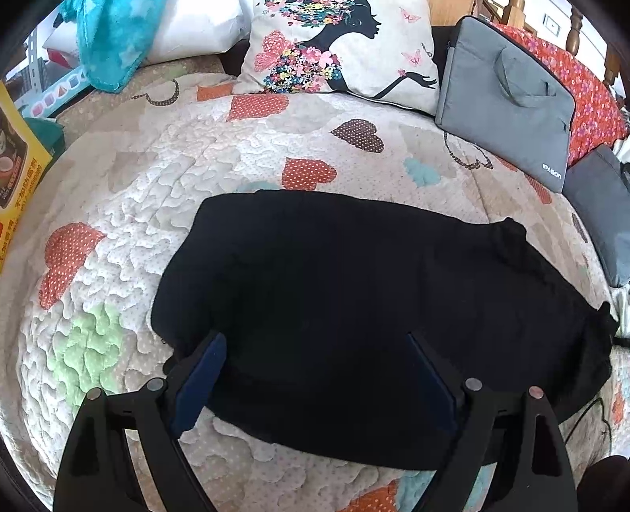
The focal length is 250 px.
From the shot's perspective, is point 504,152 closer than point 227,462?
No

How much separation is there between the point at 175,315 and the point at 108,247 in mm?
116

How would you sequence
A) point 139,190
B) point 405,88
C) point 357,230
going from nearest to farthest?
point 357,230
point 139,190
point 405,88

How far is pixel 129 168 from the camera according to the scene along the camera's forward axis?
20.8cm

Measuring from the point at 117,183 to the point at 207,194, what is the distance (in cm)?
11.7

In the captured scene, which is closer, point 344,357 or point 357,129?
point 344,357

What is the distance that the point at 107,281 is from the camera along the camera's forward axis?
14.1cm

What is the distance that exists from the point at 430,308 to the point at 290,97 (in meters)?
0.36

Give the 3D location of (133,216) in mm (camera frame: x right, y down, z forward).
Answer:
(-168, -39, 180)

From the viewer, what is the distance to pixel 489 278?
0.17m

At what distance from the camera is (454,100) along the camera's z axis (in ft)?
1.06

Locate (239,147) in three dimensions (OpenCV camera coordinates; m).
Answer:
(-0.087, -0.126, 0.254)

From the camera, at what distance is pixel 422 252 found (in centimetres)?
16.9

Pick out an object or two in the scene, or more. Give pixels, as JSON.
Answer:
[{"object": "grey laptop bag", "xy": [507, 113]}, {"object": "yellow box", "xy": [18, 164]}, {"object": "teal cloth", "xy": [113, 37]}, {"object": "darker grey bag", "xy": [606, 212]}]

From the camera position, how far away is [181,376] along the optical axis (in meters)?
0.07

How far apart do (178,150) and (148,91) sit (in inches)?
7.30

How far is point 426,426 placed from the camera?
10.5 centimetres

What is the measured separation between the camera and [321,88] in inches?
13.50
